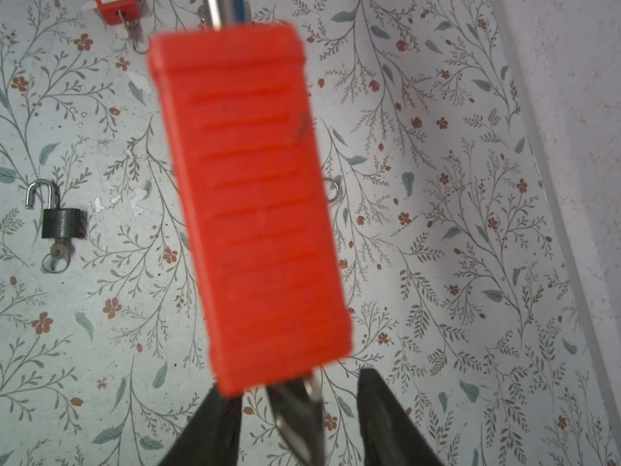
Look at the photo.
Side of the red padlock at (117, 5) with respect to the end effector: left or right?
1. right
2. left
2.
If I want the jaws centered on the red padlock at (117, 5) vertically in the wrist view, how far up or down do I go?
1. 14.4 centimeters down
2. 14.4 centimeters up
2.
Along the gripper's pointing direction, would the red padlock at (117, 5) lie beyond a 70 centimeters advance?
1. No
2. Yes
1.
